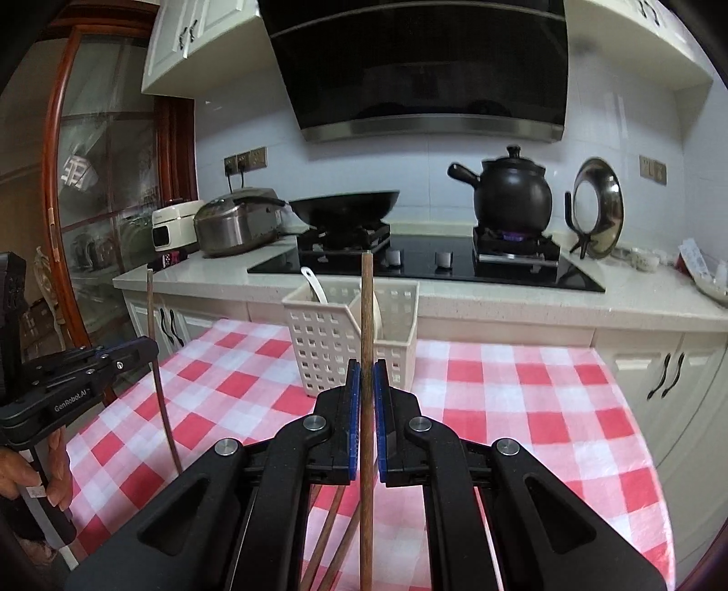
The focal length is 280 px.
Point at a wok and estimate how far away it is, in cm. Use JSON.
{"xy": [335, 212], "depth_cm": 66.4}
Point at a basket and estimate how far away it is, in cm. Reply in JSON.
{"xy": [324, 331], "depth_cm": 31.9}
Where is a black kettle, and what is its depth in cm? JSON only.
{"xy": [512, 200], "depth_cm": 54.8}
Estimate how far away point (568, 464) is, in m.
0.211
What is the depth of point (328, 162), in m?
0.989
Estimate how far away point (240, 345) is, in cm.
51.2
